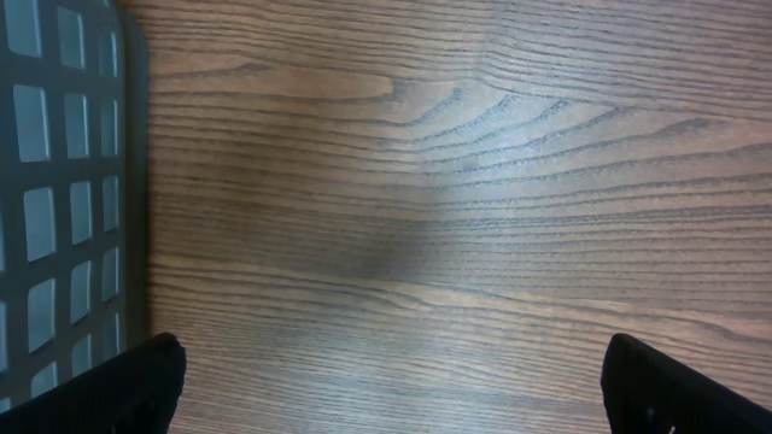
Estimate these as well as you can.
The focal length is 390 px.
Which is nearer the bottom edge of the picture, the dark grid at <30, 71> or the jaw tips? The jaw tips.
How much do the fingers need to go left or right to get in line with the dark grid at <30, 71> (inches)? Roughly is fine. 5 in left.
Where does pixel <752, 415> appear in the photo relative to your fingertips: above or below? Below.
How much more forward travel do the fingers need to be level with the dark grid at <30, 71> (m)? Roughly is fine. Roughly 0.07 m.
